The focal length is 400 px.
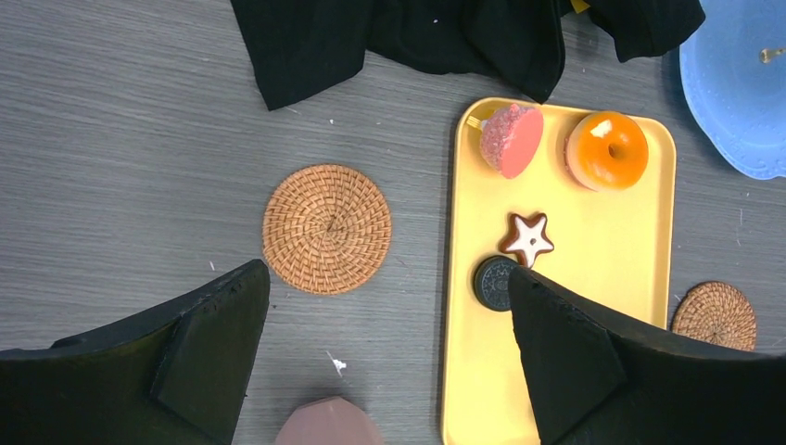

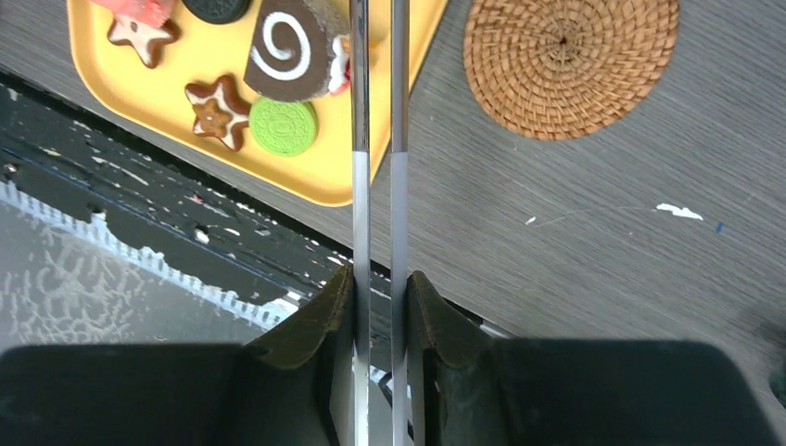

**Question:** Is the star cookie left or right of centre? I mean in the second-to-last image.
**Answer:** right

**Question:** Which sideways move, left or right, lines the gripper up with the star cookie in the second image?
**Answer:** left

